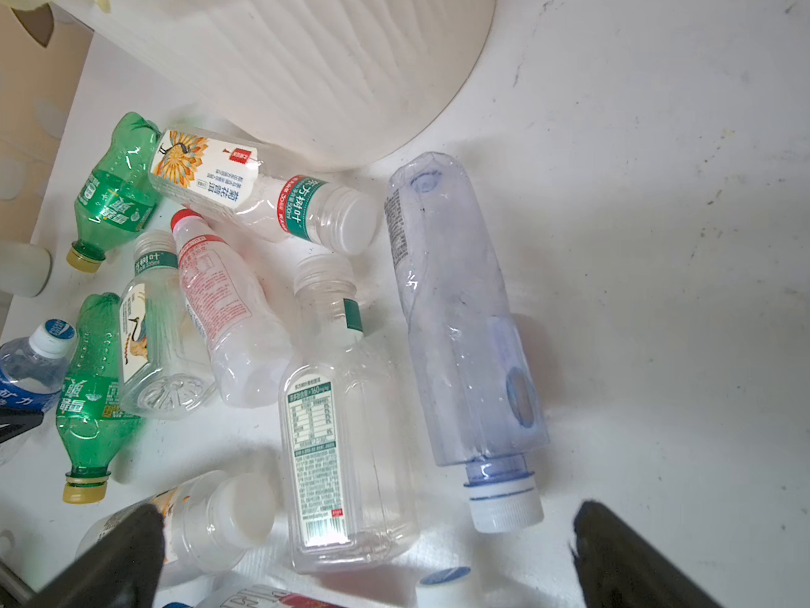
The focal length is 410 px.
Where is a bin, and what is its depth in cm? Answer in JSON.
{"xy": [308, 30], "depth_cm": 20.6}
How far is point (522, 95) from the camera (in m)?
0.266
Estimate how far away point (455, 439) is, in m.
0.188
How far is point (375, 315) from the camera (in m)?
0.284
